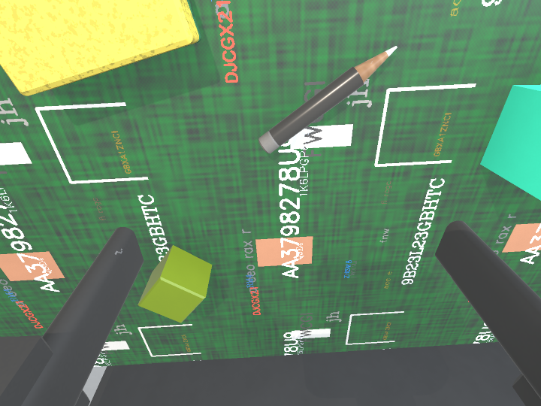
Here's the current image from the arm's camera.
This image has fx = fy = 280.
How far do you reckon the marker at <321, 102> is from the block at <176, 285> (millimetres)? Digits only.
146
For this image, is the camera closer to point <71, 195> or not, when compared with point <370, 372>? Yes or no?
Yes.
How far is the block at <176, 285> from me, looking through this camera (millimetres)? Digits only.
187
How much distance separates the camera from point <472, 214> (millimetres)? Digits only.
207
Distance from camera to the marker at <321, 102>: does it exceed 100mm? Yes or no?
Yes.
What's the depth to point <168, 377> (millimetres)? Digits only.
526
Say how far point <168, 377> is from point <472, 214>. Use millimetres. Digits only.
563
If you measured from the camera, would point <122, 97> or point <228, 386> be closer?
point <122, 97>
